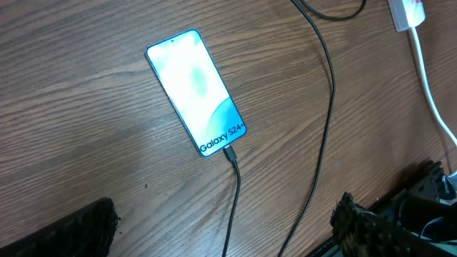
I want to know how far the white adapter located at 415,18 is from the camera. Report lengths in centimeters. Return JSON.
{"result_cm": 43.7}
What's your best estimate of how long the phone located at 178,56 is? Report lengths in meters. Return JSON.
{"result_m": 0.156}
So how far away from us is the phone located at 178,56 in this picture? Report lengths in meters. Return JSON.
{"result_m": 0.294}
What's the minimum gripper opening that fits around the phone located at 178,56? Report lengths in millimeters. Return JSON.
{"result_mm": 72}
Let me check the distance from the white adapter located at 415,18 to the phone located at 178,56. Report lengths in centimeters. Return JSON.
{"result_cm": 45.8}
